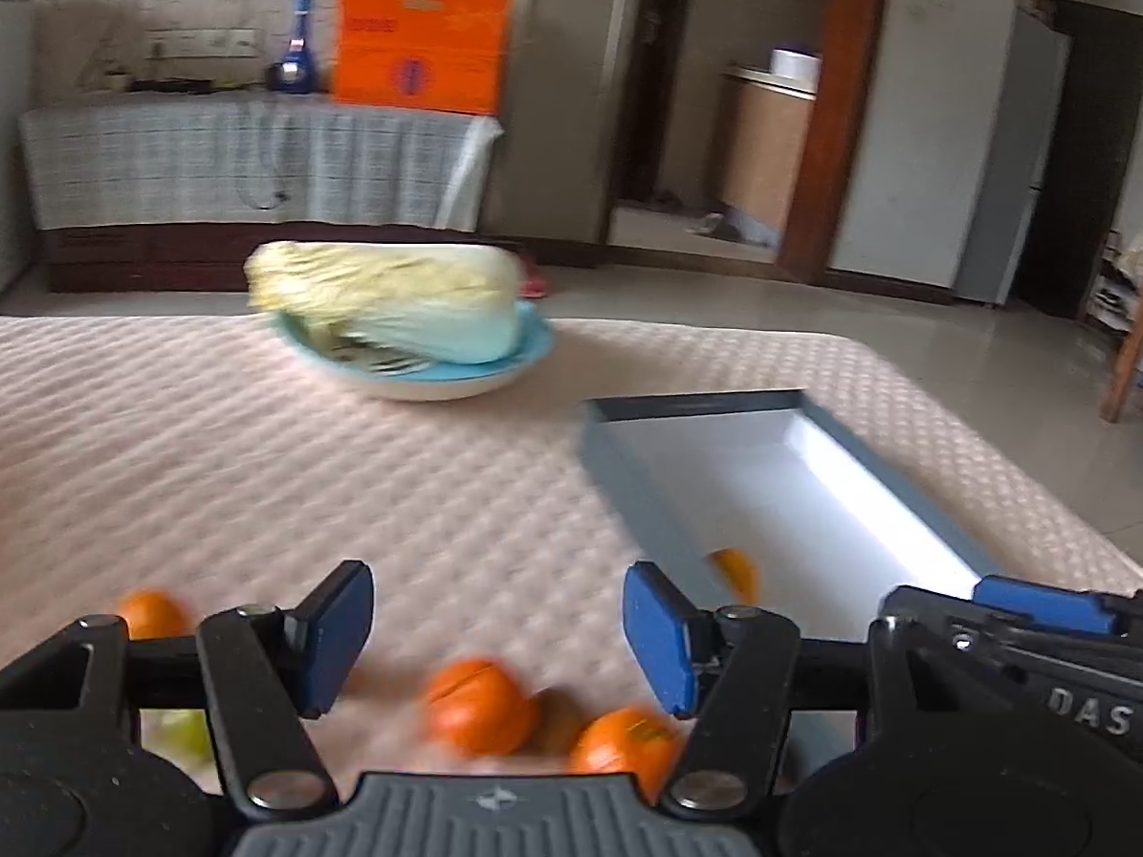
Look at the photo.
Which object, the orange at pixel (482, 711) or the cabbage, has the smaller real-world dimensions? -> the orange
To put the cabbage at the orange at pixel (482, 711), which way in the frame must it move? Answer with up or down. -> down
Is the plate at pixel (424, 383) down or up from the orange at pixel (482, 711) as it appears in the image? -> up
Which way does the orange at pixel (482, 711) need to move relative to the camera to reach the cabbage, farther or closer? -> farther
